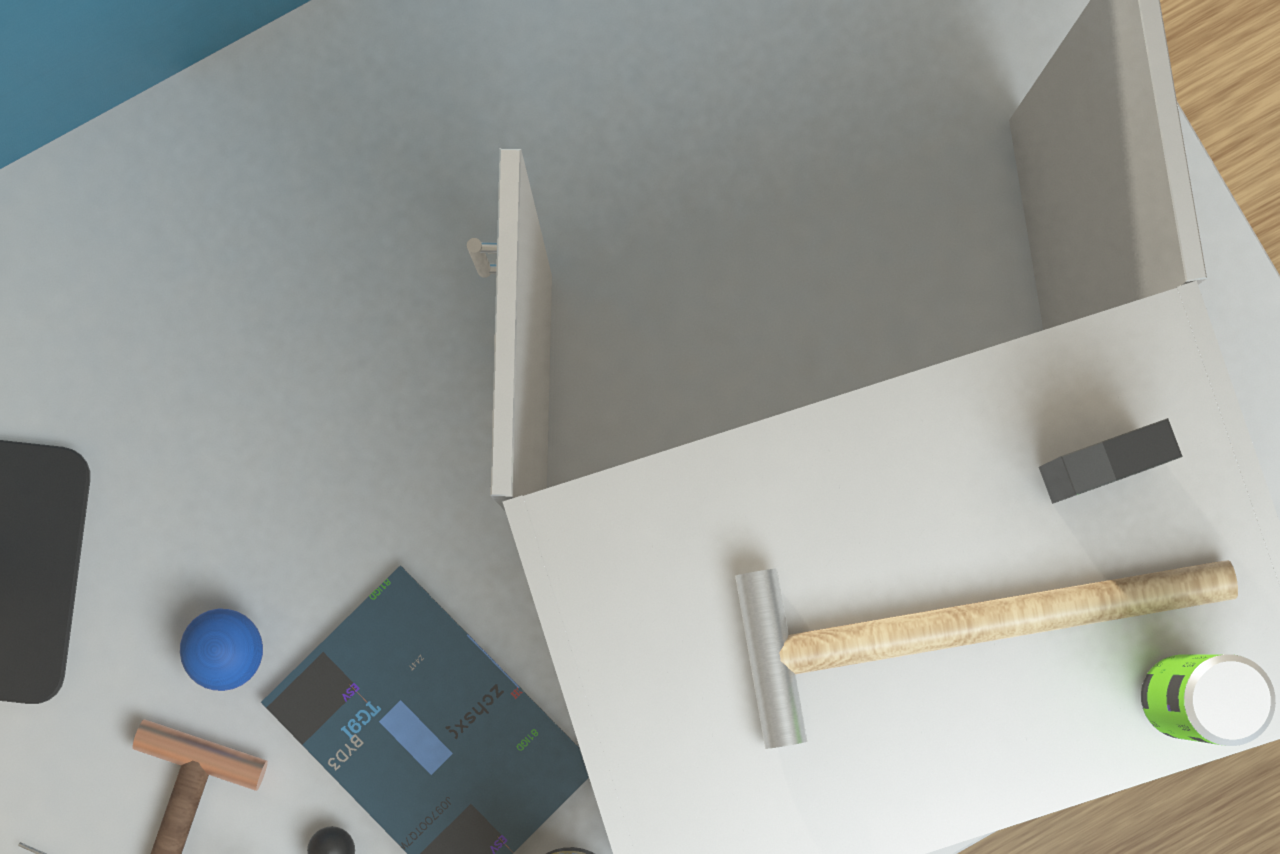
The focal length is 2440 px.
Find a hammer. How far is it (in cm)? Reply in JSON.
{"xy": [192, 776], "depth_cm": 204.2}
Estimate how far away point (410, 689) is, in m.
2.06
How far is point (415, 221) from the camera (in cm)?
211.2
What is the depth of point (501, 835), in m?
2.05
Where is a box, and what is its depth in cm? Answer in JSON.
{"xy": [1110, 460], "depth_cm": 147.5}
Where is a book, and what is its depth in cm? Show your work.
Pixel: (427, 728)
Edge pixels: (330, 634), (528, 836)
Span in the image = sqrt((528 - 330)**2 + (836 - 634)**2) = 283 px
Actual span ~ 23.8 cm
Distance from the camera = focal length * actual span / span in the image = 2440 * 23.8 / 283 = 205.2 cm
